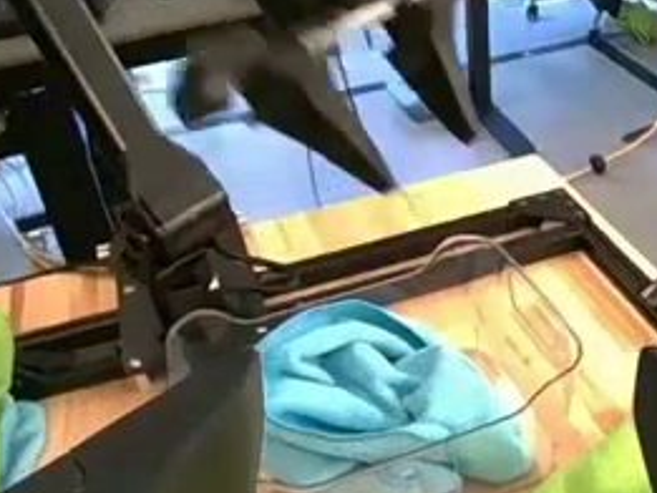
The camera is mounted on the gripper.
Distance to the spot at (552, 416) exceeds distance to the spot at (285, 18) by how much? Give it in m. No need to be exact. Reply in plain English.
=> About 0.21 metres further away.
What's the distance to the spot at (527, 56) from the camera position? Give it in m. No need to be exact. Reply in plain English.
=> 3.31 metres from the camera.
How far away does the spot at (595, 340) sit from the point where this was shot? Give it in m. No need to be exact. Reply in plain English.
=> The camera is 0.66 metres from the spot at (595, 340).
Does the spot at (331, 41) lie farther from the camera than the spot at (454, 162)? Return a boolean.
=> false
